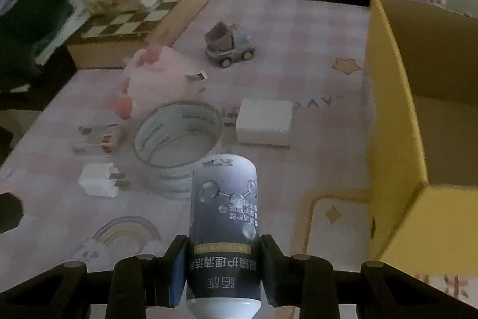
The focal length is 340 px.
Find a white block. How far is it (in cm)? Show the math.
Position in the image: (264, 122)
Edge pixels: (236, 120), (291, 124)
Apparent size = sqrt((291 - 236)^2 + (124 - 120)^2) = 55 px
Actual size ≈ 5.1 cm
Distance from the camera = focal length * actual size / apparent size = 340 * 5.1 / 55 = 31.5 cm
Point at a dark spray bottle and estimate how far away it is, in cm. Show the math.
Position in the image: (224, 224)
Edge pixels: (188, 239), (258, 237)
Apparent size = sqrt((258 - 188)^2 + (239 - 237)^2) = 70 px
Actual size ≈ 2.7 cm
Distance from the camera = focal length * actual size / apparent size = 340 * 2.7 / 70 = 13.1 cm
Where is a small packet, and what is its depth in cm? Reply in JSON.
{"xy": [99, 139], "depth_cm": 33.9}
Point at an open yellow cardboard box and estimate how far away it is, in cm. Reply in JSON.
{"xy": [398, 134], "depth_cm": 18.0}
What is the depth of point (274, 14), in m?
0.480
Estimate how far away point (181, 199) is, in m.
0.292
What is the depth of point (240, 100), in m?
0.362
